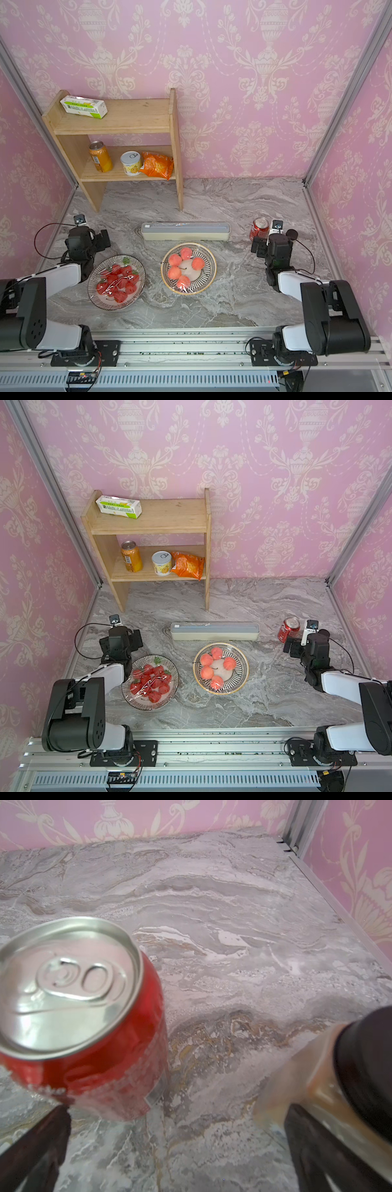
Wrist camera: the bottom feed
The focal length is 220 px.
Input: The red soda can at column 77, row 1010 closer than 3 cm to the fingertips?
1) No
2) Yes
Output: 1) No
Input: How much lateral travel brings the tool tip in line with the black-lidded jar at column 390, row 1081?
1) left by 6.4 cm
2) right by 6.4 cm
Output: 2) right by 6.4 cm
Input: Which way, up or down in the wrist camera picture, should the jaws move so they point straight at the black-lidded jar at column 390, row 1081?
1) down
2) up
Output: 2) up
